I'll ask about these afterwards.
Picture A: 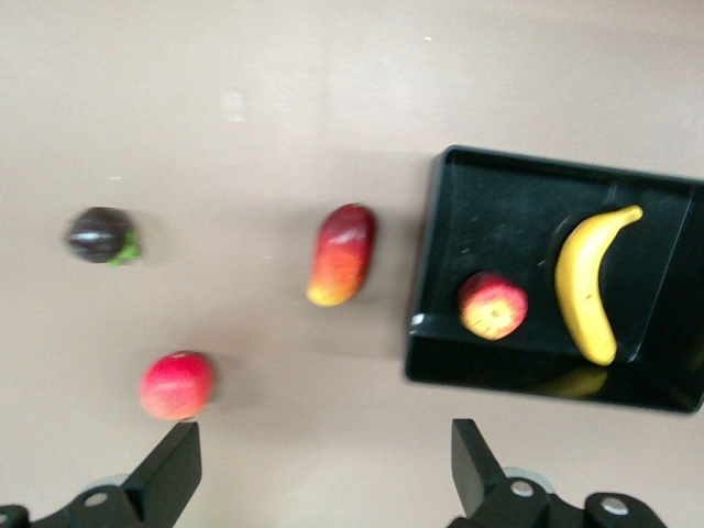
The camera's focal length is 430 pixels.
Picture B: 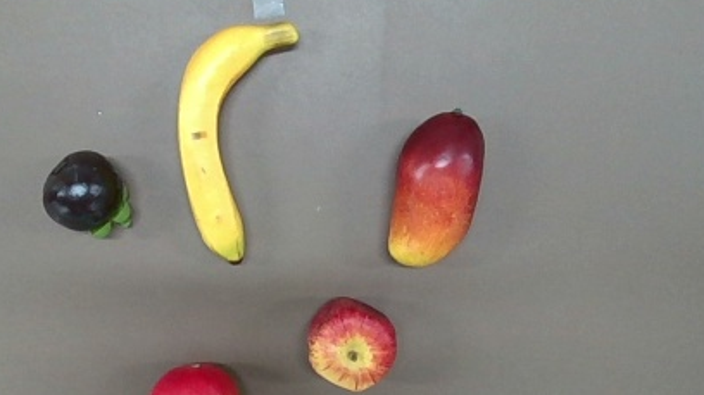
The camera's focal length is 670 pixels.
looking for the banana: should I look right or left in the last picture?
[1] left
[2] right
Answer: 1
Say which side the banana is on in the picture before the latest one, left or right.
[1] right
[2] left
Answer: 1
